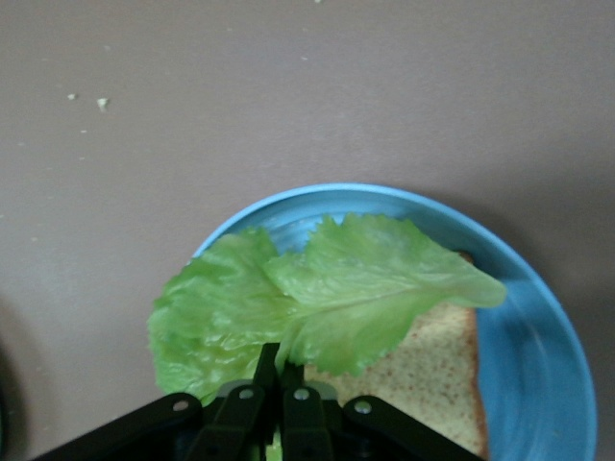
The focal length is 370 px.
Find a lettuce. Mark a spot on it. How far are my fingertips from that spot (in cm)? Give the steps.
Where the fingertips would meet: at (285, 367), depth ≈ 16.4 cm
Lettuce: at (340, 302), depth ≈ 14.8 cm
Ahead = object depth - fingertip depth = 14.8 - 16.4 = -1.6 cm
Right of the fingertips ≈ 2.3 cm
Down from the fingertips ≈ -3.2 cm
Total distance = sqrt(ahead^2 + right^2 + down^2) = sqrt((-1.6)^2 + 2.3^2 + (-3.2)^2) = 4.3 cm
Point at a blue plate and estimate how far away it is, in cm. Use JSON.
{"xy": [536, 388], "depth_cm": 15.8}
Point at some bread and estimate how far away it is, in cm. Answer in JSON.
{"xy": [428, 378], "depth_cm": 16.4}
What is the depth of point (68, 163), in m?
0.243
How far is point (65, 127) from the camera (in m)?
0.240
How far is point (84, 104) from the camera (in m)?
0.233
